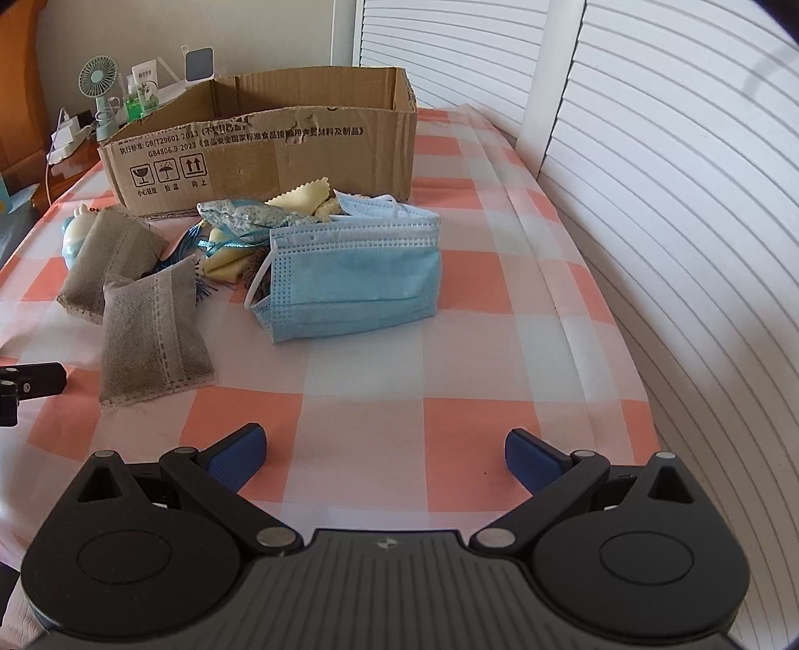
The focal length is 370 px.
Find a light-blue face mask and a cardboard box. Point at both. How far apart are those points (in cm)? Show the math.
Light-blue face mask: at (348, 276), depth ≈ 17.9 cm
Cardboard box: at (245, 136), depth ≈ 21.7 cm
Gap across the image ≈ 13.6 cm
Depth gap = 21.7 - 17.9 = 3.8 cm
Total distance = √(gap across the image² + depth gap²) = √(13.6² + 3.8²) = 14.1 cm
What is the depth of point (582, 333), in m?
0.202
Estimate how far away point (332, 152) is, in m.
0.233
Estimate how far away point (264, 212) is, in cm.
20.5
